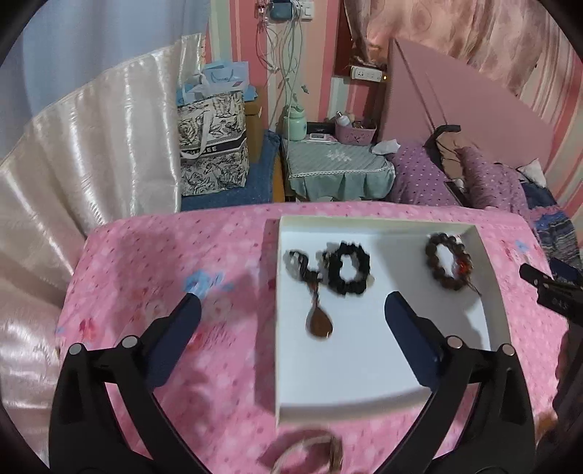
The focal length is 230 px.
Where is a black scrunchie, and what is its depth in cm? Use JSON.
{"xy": [332, 259], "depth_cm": 26.4}
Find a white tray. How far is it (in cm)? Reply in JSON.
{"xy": [357, 372], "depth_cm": 20.4}
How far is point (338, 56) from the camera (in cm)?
74.8
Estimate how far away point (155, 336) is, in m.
0.07
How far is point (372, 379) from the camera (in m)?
0.20
